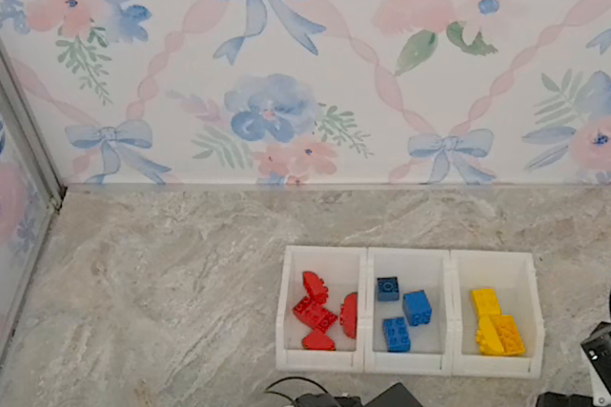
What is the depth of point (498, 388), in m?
0.99
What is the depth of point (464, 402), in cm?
98.1
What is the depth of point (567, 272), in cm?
112.9
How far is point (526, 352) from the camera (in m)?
1.01
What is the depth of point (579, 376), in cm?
100.5
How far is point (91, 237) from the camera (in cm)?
116.7
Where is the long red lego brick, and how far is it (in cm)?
(313, 309), 105.1 cm
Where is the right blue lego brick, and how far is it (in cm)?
(417, 304), 105.2 cm
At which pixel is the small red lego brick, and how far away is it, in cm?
(319, 340), 103.5 cm
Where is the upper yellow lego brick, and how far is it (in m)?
(488, 304), 1.060 m
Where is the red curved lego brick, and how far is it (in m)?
(316, 295), 1.069 m
